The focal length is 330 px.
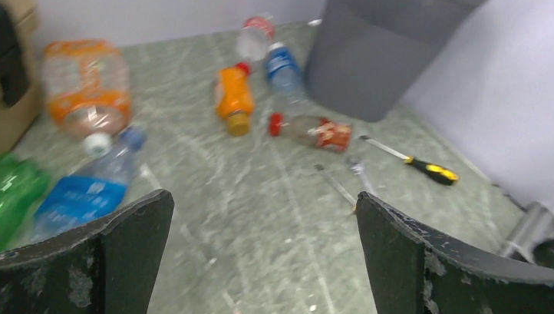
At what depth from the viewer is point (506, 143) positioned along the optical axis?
27.84 inches

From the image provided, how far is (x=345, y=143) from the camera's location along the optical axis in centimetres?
58.3

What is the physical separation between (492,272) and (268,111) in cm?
58.5

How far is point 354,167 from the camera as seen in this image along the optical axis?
1.979 feet

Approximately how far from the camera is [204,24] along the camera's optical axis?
0.719 metres

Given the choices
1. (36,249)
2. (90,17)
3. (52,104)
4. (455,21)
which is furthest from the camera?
(90,17)

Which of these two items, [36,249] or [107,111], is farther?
[107,111]

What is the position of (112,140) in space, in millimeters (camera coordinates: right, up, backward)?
(-231, 24, -464)

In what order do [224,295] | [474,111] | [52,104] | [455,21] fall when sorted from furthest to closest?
1. [474,111]
2. [455,21]
3. [52,104]
4. [224,295]

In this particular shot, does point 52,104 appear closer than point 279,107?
Yes

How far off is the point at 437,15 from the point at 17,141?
2.097 feet

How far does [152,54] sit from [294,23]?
41.1 cm

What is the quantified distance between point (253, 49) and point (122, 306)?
2.203 ft

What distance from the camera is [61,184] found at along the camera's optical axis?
400 mm

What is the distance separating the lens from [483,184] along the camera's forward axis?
69.3cm

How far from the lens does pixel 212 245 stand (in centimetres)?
43.6

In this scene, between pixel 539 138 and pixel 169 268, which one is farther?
pixel 539 138

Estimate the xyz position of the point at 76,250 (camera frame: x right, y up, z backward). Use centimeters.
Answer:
(-4.9, -2.3, -8.0)

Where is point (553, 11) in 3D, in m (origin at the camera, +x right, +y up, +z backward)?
(0.488, 0.257, -0.579)

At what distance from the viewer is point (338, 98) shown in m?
0.668

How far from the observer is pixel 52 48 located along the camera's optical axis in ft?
1.578

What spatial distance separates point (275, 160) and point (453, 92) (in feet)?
1.560

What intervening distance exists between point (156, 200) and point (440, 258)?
100mm
